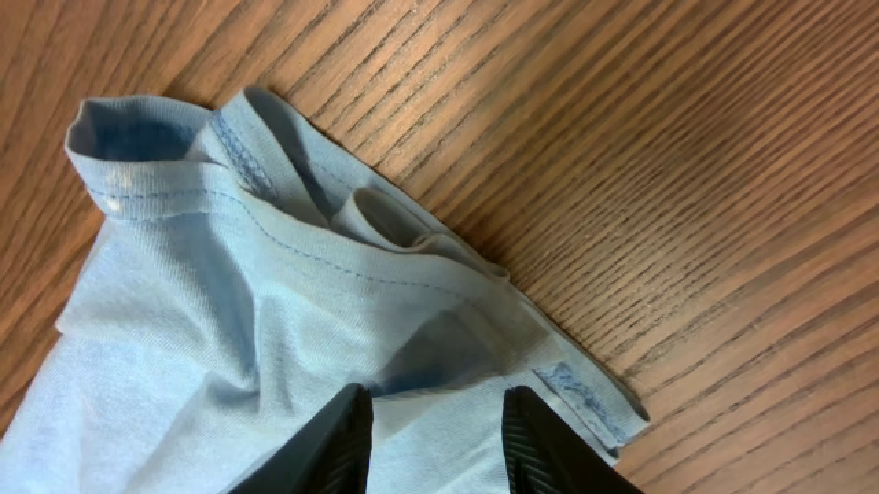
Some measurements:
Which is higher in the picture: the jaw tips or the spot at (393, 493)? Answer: the jaw tips
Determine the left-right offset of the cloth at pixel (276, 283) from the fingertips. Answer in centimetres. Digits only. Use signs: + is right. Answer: -4.8
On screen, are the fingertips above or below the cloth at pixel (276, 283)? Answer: below
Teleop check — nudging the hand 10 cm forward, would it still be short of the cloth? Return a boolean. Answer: false
